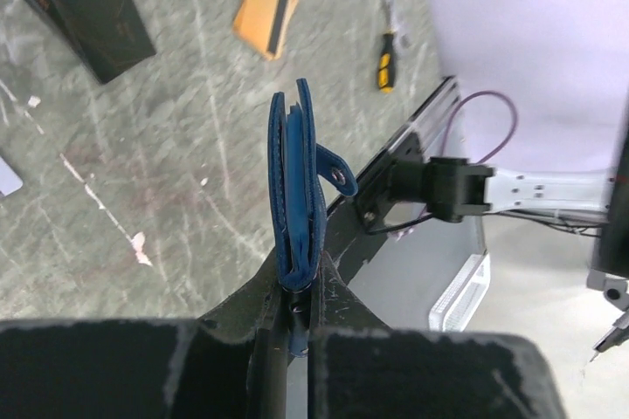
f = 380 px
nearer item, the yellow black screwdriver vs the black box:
the black box
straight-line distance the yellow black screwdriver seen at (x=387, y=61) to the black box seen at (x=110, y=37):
15 inches
